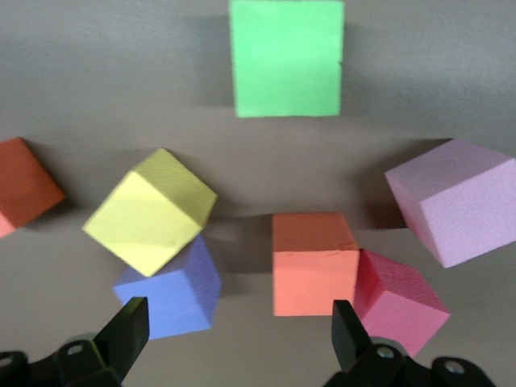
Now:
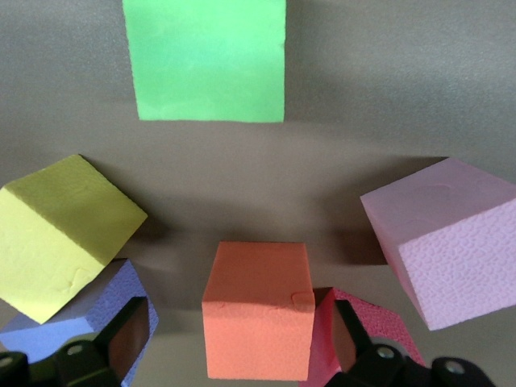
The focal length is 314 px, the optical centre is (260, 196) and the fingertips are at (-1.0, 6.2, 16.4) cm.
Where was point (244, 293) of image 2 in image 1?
[303, 246]
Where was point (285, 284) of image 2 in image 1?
[333, 239]
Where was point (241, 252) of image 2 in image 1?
[292, 220]
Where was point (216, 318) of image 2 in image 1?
[284, 264]
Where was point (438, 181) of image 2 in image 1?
[446, 156]
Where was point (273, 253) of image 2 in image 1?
[318, 219]
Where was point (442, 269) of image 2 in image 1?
[452, 218]
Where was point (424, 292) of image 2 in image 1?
[440, 237]
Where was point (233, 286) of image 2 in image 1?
[294, 242]
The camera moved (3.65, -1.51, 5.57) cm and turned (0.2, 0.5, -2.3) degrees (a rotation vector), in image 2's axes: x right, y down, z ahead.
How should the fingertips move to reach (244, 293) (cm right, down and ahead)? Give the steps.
In image 1: (303, 246)
Lens distortion: small
With the camera's turn undone = (303, 246) rotated by (-0.2, -0.5, 2.3) degrees = (298, 249)
Parallax in x = 298 - 244 = 54 px
Pixels from centre = 298 - 260 = 38 px
Depth = (focal length * move right - pixels from centre * move ahead) / parallax = (314 * 3.65 - 38 * 5.57) / 54 = (1146.1 - 211.66) / 54 = 934.44 / 54 = 17.3 cm
Right of the camera = (x - centre x) * depth / focal length = (244 - 260) * 17.3 / 314 = -0.9 cm
Down from the camera = (y - centre y) * depth / focal length = (293 - 196) * 17.3 / 314 = 5.3 cm
From the fingertips = (right, down, depth) - fingertips = (-0.9, 5.3, 17.3) - (-1.0, 6.2, 16.4) = (0.1, -0.9, 0.9) cm
If I closed now, would that point be between the fingertips? maybe
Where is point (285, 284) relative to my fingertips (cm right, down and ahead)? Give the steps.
In image 1: (333, 239)
Lens distortion: small
With the camera's turn undone = (333, 239) rotated by (-0.2, -0.5, 2.3) degrees = (328, 243)
Parallax in x = 328 - 285 = 43 px
Pixels from centre = 328 - 260 = 68 px
Depth = (focal length * move right - pixels from centre * move ahead) / parallax = (314 * 3.65 - 68 * 5.57) / 43 = (1146.1 - 378.76) / 43 = 767.34 / 43 = 17.8 cm
Right of the camera = (x - centre x) * depth / focal length = (285 - 260) * 17.8 / 314 = 1.4 cm
Down from the camera = (y - centre y) * depth / focal length = (284 - 196) * 17.8 / 314 = 5.0 cm
From the fingertips = (right, down, depth) - fingertips = (1.4, 5.0, 17.8) - (-1.0, 6.2, 16.4) = (2.4, -1.2, 1.4) cm
If I closed now, would that point be between the fingertips? no
